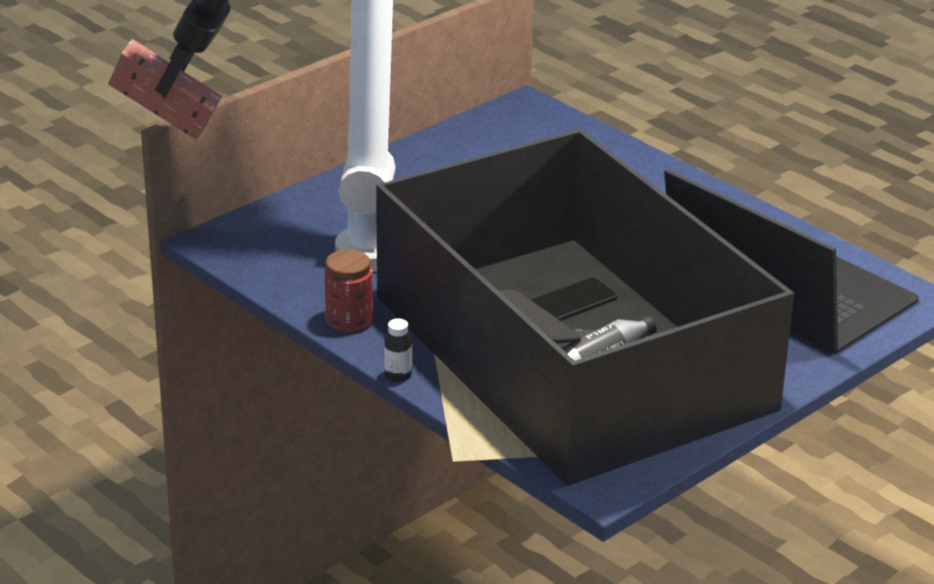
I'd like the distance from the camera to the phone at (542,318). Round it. 11 feet.
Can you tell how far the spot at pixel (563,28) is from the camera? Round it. 22 feet.
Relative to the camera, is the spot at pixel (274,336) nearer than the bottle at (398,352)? No.
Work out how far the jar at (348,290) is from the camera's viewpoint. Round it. 12 feet.
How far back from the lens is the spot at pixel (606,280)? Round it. 12 feet.
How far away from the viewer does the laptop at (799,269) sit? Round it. 12 feet.
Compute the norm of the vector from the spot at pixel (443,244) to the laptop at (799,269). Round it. 2 feet.
